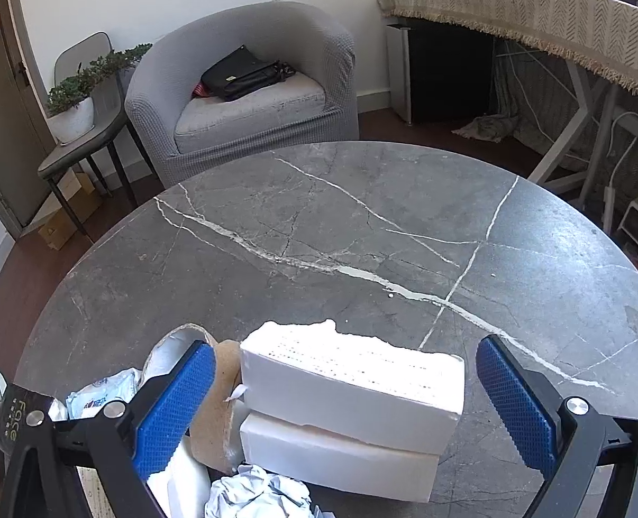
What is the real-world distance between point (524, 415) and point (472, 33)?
156.0 cm

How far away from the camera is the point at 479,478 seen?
102 millimetres

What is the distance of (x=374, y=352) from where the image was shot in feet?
0.35

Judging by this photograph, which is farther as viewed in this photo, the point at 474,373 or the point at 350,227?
the point at 350,227

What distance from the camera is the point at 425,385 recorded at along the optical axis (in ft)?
0.30

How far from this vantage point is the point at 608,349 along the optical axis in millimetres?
119

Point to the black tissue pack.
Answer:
[15, 418]

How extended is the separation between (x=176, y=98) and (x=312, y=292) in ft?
3.51

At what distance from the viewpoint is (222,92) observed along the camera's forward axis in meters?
0.97

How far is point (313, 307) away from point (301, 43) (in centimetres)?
105.0

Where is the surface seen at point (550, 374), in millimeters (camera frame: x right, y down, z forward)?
(113, 59, 124)

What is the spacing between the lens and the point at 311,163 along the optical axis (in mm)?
288

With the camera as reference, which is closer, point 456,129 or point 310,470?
point 310,470

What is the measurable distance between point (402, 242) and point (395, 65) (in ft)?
4.65

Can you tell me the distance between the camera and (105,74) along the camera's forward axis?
934mm

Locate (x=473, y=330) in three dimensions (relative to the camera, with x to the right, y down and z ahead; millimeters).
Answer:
(79, 38, 152)

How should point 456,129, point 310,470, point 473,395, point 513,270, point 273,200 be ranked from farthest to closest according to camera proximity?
point 456,129
point 273,200
point 513,270
point 473,395
point 310,470

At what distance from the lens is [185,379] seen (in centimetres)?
9.1
